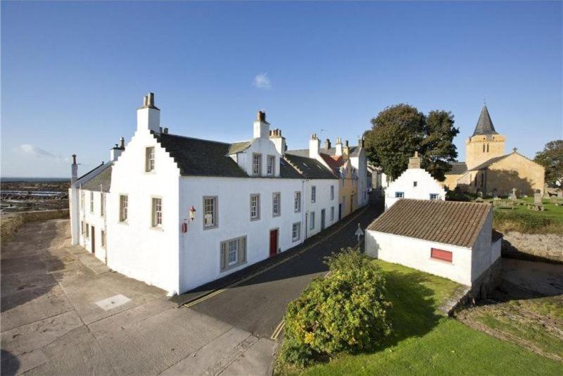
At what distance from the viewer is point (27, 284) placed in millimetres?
15922

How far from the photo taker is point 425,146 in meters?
41.8

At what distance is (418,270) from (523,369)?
8.32 m

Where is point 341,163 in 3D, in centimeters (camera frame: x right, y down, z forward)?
(948, -383, 4031)

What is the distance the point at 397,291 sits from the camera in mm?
13461

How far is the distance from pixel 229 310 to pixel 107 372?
17.4ft

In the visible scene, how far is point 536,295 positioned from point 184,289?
83.5 ft

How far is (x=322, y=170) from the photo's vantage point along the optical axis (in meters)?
33.5

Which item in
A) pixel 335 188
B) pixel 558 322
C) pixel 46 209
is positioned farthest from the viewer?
pixel 46 209

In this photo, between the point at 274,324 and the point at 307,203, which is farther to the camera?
the point at 307,203

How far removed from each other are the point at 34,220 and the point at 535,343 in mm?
51719

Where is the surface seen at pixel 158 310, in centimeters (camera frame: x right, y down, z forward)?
(-615, 615, 1282)

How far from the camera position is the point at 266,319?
12.0m

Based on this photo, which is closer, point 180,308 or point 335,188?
point 180,308

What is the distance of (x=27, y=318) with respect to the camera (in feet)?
39.6

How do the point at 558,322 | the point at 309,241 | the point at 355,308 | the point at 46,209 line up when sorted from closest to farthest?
the point at 355,308, the point at 558,322, the point at 309,241, the point at 46,209

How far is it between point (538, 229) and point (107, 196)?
41100 millimetres

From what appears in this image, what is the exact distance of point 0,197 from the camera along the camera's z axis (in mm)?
74000

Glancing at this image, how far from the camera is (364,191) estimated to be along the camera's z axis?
49.0m

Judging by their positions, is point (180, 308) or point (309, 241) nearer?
point (180, 308)

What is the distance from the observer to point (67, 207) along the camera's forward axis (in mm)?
44750

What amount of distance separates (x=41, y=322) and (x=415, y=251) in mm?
20731

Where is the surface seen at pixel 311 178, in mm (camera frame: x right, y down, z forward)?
(3205, -1018, 27422)
